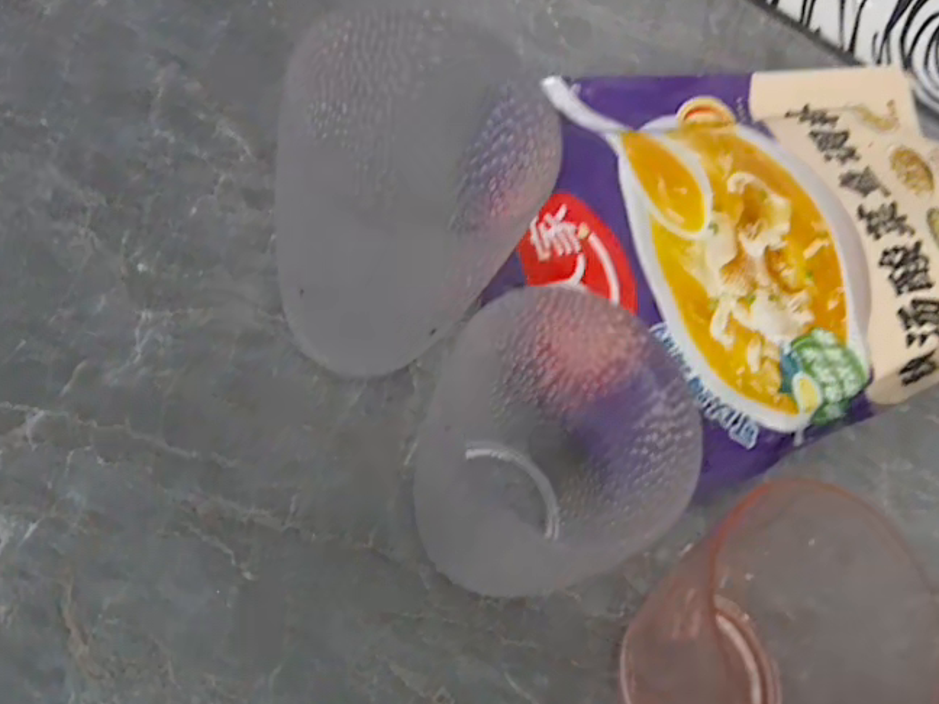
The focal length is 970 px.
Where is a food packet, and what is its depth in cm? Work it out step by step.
Position in the image: (762, 209)
Edges: (656, 77), (821, 433)
Apparent size = √((821 − 656)² + (433 − 77)²) = 392 px
True size ≈ 15.7 cm
Distance from the camera = focal length × true size ÷ apparent size = 970 × 15.7 ÷ 392 = 38.8 cm
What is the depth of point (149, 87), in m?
0.352
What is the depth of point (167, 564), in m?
0.280
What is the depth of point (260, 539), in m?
0.293
